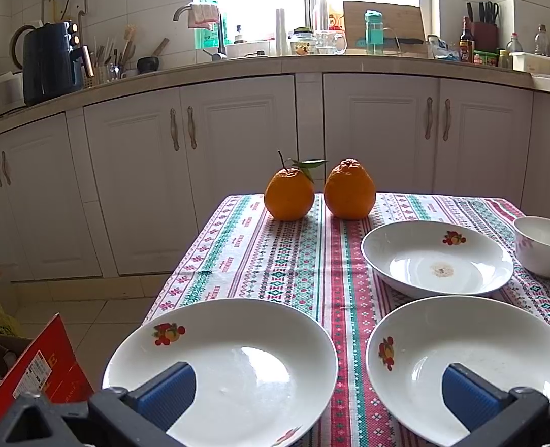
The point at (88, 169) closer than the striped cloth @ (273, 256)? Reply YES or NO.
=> NO
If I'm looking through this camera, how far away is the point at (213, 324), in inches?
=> roughly 12.5 in
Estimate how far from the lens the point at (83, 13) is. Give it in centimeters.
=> roughly 134.7 cm
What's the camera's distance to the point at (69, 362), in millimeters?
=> roughly 737 mm
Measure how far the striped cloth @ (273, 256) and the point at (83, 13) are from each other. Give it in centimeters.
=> roughly 159.4 cm
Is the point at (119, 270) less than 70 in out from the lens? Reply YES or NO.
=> YES
